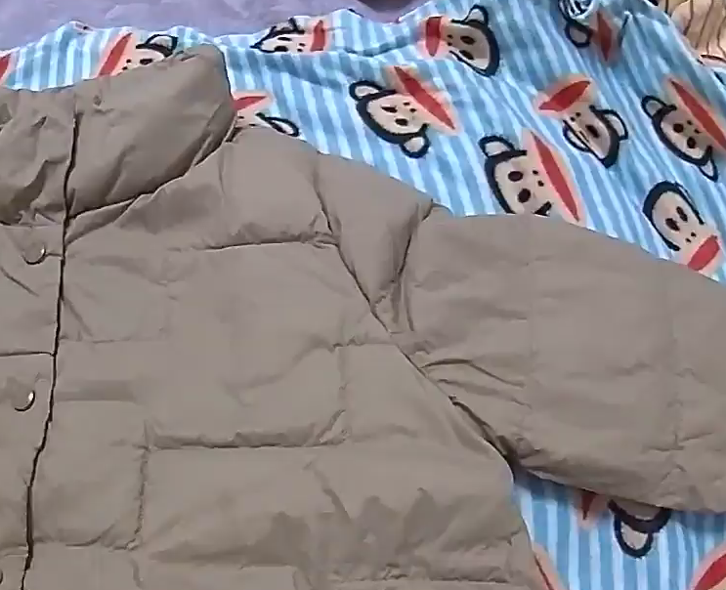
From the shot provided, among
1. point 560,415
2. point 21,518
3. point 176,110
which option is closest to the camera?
point 21,518

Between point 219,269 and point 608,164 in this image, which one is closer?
point 219,269

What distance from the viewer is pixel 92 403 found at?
11.32 inches

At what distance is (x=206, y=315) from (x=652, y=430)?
26.1cm

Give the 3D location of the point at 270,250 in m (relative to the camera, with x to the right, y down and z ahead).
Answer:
(-0.053, -0.026, 0.346)

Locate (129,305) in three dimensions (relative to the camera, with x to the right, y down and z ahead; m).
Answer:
(-0.133, 0.003, 0.328)

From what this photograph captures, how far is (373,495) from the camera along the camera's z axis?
0.271 metres

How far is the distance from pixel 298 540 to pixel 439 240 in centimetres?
19.1

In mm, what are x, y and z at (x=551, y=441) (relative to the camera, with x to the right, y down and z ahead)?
(102, 69, 300)

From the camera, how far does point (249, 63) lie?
47.0 cm

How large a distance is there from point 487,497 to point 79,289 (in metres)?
0.258

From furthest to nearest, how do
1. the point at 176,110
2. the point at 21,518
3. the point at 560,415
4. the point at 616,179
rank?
1. the point at 616,179
2. the point at 176,110
3. the point at 560,415
4. the point at 21,518

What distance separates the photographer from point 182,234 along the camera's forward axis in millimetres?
356

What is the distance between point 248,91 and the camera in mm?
463

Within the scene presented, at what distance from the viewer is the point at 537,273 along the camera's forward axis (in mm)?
357

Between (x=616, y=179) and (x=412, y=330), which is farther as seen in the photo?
(x=616, y=179)

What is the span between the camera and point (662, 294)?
362 millimetres

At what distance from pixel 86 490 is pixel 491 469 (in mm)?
204

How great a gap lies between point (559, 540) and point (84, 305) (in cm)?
30.6

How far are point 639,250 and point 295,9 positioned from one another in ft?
1.180

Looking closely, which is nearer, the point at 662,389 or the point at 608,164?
the point at 662,389

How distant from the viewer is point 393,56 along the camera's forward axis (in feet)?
1.569

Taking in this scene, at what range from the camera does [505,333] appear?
1.090ft
